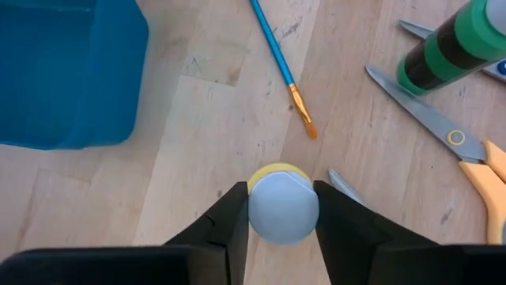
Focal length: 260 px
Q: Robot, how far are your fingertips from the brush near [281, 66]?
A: 115 millimeters, roughly.
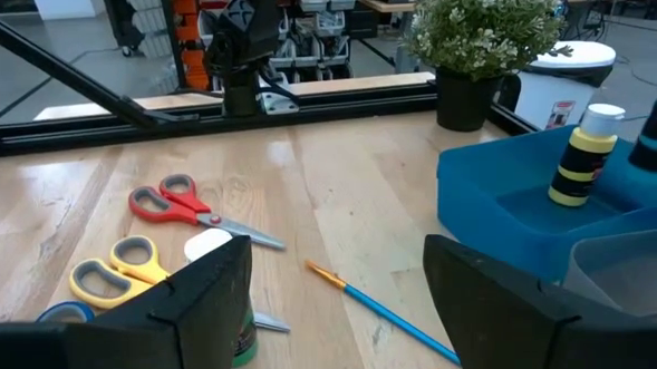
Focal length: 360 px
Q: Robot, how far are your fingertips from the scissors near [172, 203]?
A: 313 millimeters, roughly.
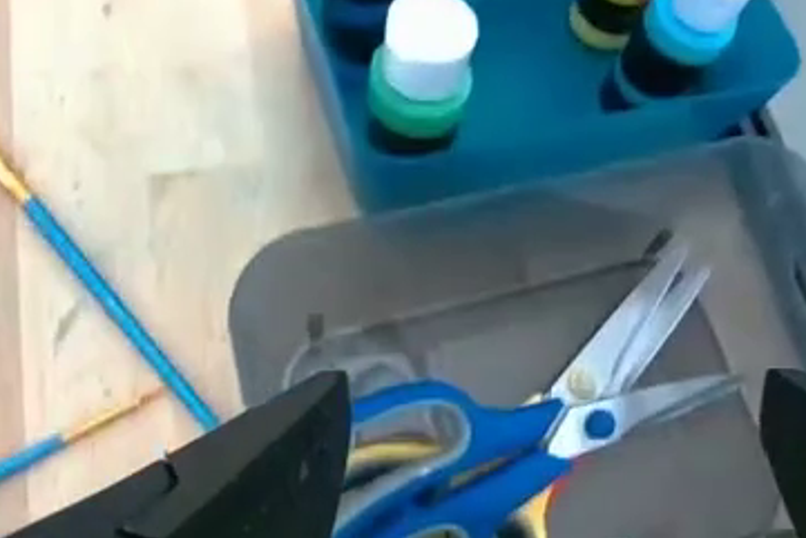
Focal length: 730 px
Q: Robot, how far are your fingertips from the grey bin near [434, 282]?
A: 185 millimeters, roughly.
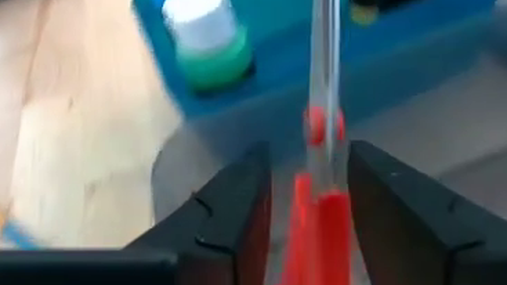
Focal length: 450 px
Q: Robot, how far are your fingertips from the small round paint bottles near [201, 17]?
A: 90 millimeters, roughly.
